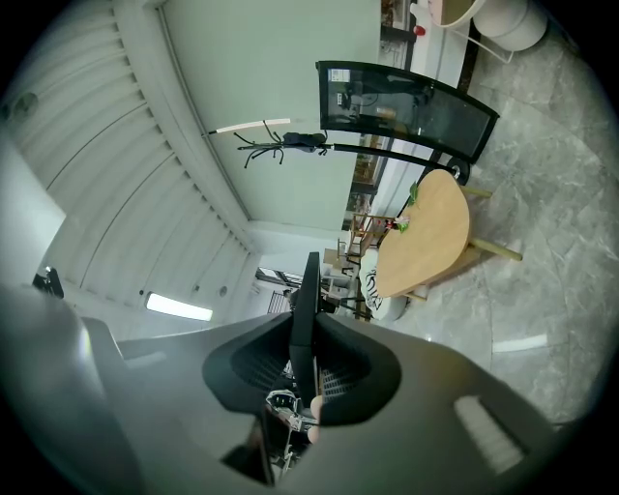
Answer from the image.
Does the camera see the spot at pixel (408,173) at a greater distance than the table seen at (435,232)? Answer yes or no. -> Yes.
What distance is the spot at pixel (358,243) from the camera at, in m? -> ~2.418 meters.
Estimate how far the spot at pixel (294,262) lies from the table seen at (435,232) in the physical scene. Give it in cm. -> ~343.8 centimeters.
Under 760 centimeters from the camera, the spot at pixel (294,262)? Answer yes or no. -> Yes.
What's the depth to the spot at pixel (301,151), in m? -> ~1.463 meters.
